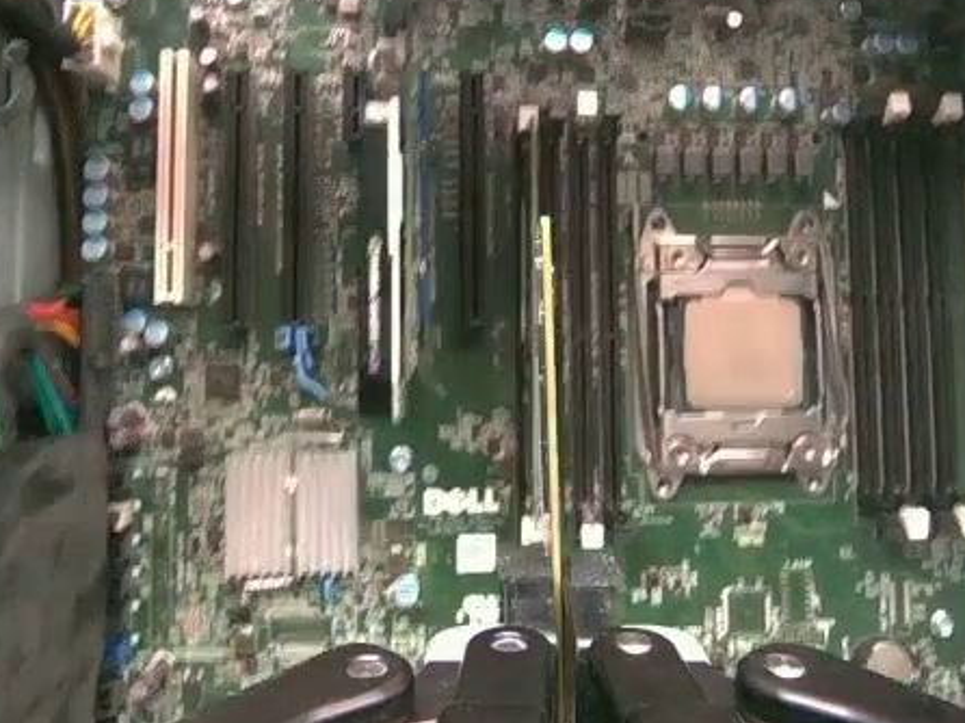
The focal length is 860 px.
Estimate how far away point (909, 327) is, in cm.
31.6
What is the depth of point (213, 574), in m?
0.292
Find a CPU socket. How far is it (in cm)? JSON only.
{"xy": [736, 375], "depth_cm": 30.5}
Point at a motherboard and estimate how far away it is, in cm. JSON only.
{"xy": [587, 379], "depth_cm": 30.5}
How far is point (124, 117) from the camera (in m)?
0.298
